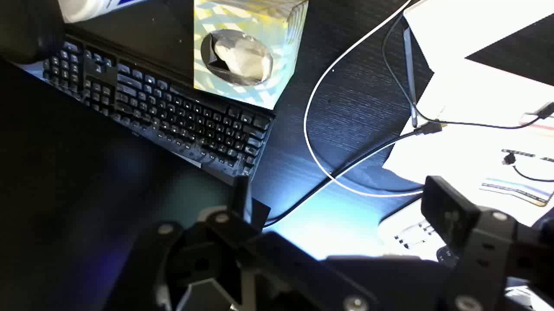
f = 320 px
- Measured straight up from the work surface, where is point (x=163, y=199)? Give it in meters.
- It's 0.182 metres up.
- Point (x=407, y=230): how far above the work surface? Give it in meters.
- It's 0.023 metres up.
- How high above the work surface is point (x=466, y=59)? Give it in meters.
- It's 0.000 metres up.
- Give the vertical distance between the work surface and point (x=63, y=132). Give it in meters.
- Its height is 0.167 metres.
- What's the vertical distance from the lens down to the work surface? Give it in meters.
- It's 0.486 metres up.
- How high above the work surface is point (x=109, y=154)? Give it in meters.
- It's 0.159 metres up.
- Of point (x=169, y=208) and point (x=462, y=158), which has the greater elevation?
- It's point (x=169, y=208).
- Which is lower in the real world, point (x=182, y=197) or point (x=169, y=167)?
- It's point (x=169, y=167).
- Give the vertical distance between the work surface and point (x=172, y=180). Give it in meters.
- Its height is 0.143 metres.
